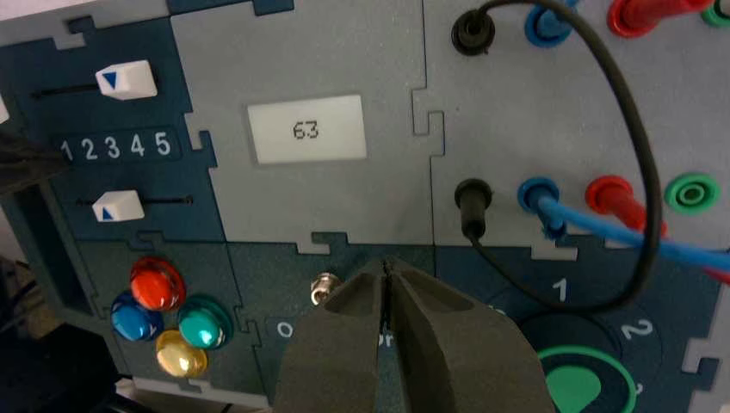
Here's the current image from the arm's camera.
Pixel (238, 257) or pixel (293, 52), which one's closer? pixel (293, 52)
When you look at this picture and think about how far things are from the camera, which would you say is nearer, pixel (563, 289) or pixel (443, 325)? pixel (443, 325)
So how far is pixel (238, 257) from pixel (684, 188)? 0.182 m
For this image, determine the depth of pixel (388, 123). 0.140 m
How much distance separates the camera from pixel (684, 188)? 0.121 m
